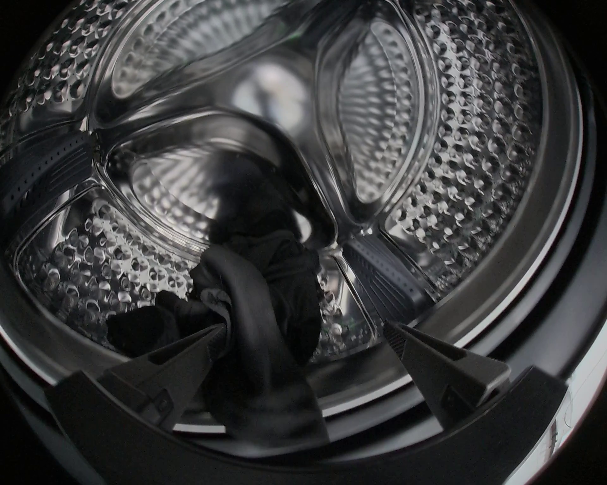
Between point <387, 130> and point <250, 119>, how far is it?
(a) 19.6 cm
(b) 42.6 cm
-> (a) 19.6 cm
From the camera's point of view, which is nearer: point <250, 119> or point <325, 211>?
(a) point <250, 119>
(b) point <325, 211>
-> (a) point <250, 119>
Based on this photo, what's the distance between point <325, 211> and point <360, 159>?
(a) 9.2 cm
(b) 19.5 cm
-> (a) 9.2 cm
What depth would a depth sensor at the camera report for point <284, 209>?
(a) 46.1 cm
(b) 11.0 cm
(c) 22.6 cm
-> (c) 22.6 cm
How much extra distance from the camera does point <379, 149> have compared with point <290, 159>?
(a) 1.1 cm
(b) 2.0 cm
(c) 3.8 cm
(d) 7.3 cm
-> (c) 3.8 cm
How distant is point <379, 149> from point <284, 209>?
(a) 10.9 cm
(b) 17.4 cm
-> (b) 17.4 cm
